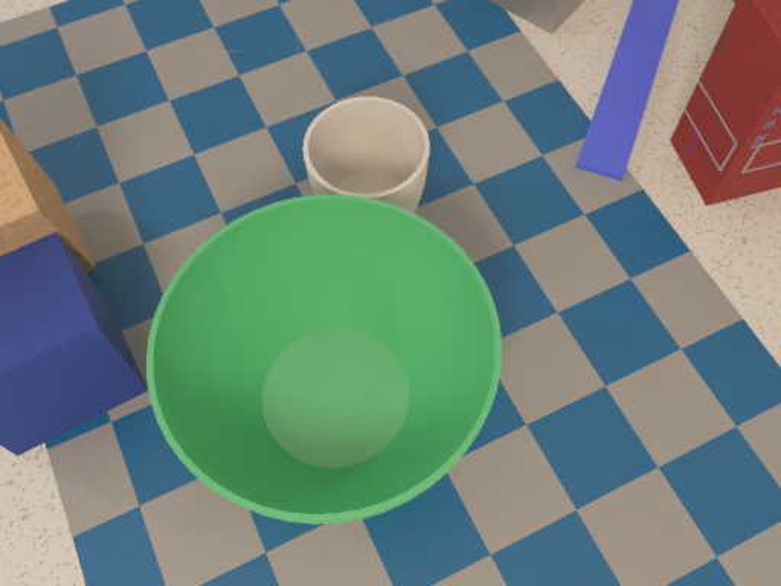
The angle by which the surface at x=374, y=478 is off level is 51°.
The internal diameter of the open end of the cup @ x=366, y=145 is 0.053m.
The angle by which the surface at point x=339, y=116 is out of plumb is 2°.
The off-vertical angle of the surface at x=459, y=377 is 31°.
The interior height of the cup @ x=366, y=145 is 0.047m.
